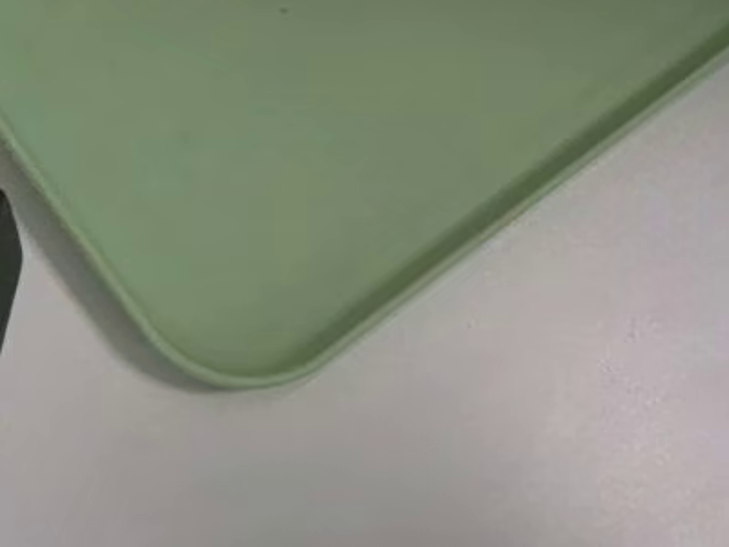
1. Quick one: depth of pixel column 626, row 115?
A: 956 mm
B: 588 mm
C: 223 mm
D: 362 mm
D
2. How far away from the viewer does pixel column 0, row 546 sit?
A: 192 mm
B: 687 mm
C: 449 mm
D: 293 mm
D
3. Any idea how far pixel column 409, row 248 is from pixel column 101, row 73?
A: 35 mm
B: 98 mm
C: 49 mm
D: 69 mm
B
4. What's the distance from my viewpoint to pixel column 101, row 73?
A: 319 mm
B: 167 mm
A
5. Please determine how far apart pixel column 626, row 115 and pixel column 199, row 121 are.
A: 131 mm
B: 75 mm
A
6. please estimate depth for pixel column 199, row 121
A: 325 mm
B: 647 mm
A
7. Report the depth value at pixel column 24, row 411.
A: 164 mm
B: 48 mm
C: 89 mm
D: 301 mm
D
